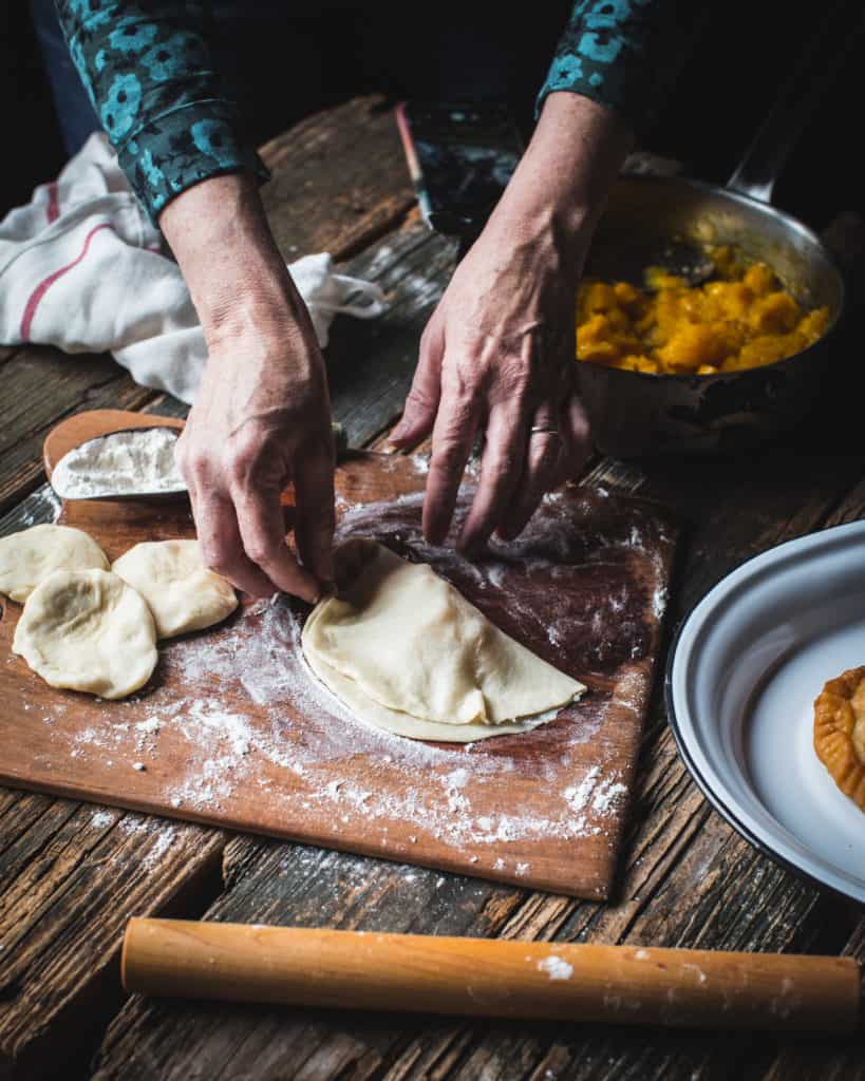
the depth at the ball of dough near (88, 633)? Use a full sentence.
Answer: In this image, the depth of the ball of dough near (88, 633) is roughly 37.0in.
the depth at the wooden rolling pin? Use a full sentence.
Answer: In this image, the depth of the wooden rolling pin is roughly 30.0in.
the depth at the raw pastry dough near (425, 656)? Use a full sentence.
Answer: In this image, the depth of the raw pastry dough near (425, 656) is roughly 36.8in.
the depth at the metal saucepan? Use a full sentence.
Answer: In this image, the depth of the metal saucepan is roughly 45.3in.
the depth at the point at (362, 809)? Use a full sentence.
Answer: In this image, the depth of the point at (362, 809) is roughly 33.7in.
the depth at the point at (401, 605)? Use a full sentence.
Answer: In this image, the depth of the point at (401, 605) is roughly 38.0in.
